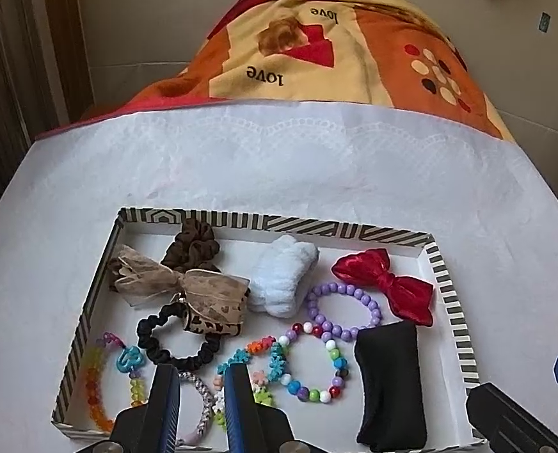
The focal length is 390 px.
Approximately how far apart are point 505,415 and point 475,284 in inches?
13.00

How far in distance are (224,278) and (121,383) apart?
122mm

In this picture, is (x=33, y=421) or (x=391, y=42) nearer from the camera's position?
(x=33, y=421)

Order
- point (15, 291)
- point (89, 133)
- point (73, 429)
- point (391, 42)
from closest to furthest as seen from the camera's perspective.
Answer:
point (73, 429), point (15, 291), point (89, 133), point (391, 42)

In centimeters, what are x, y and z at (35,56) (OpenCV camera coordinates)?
(-43.3, -33.9, 58.7)

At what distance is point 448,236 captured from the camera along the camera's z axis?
463 mm

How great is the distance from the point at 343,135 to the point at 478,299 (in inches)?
10.08

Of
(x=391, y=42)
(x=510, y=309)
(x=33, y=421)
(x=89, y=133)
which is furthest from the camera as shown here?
(x=391, y=42)

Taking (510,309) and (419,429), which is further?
(510,309)

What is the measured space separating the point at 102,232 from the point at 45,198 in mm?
102

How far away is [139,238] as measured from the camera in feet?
1.261

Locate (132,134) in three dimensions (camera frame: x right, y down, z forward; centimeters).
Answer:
(-18.0, -12.0, 46.2)

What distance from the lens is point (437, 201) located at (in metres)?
0.489

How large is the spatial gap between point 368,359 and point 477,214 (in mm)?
305

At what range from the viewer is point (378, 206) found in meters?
0.468

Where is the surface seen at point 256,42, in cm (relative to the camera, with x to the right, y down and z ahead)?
(-2.5, -29.3, 57.8)

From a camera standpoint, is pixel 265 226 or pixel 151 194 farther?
pixel 151 194

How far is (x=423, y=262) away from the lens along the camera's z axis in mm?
409

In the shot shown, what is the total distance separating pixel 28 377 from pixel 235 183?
0.301 meters

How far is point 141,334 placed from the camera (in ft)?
0.962

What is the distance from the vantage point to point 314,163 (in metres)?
0.474

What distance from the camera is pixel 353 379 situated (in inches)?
12.15

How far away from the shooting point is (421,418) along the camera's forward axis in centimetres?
26.1
